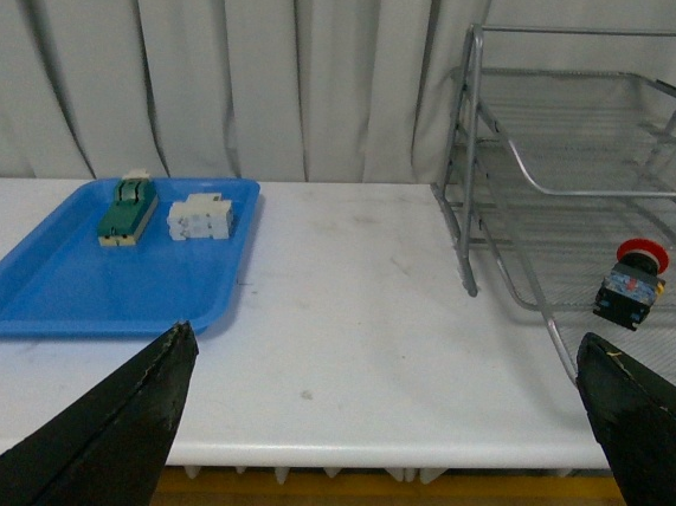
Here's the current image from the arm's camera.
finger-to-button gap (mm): 333
